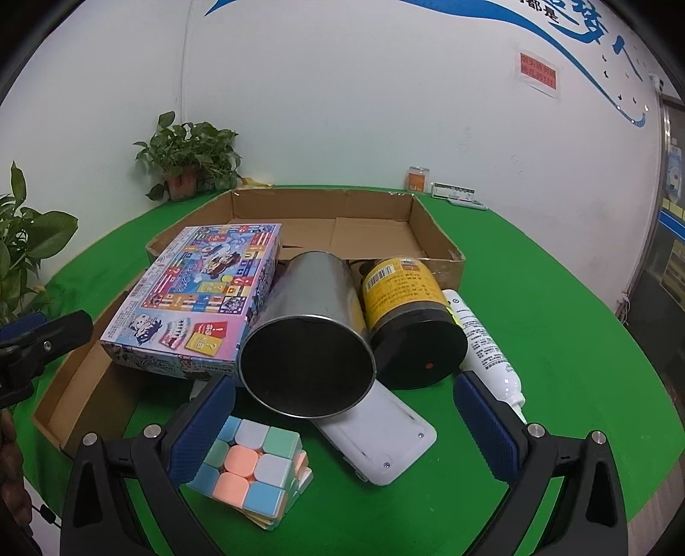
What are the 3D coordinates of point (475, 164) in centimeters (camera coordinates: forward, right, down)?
(102.1, 62.2, -62.1)

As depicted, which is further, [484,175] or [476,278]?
[484,175]

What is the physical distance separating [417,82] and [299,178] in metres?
0.709

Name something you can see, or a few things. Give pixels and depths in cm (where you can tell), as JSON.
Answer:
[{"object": "large open carton", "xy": [364, 231], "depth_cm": 59.8}, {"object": "steel cup", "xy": [308, 342]}, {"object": "yellow-labelled jar", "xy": [407, 317]}, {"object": "pastel puzzle cube", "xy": [253, 466]}, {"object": "white bottle", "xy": [488, 342]}]

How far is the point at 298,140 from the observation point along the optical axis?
3.315 feet

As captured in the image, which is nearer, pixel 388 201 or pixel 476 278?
pixel 476 278

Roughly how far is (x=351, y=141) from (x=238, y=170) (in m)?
0.542

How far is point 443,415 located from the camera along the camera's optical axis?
0.787 ft

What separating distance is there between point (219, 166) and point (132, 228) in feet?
1.538

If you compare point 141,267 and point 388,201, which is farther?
point 388,201

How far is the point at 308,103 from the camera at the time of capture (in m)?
0.912

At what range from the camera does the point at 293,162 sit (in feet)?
3.499

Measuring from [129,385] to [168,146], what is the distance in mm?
1058

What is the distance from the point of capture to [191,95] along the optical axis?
0.843 m

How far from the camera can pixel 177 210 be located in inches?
33.68

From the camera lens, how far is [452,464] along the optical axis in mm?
193

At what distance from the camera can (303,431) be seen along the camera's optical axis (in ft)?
0.730

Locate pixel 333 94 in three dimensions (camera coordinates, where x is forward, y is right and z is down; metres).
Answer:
(0.887, -0.042, -0.862)
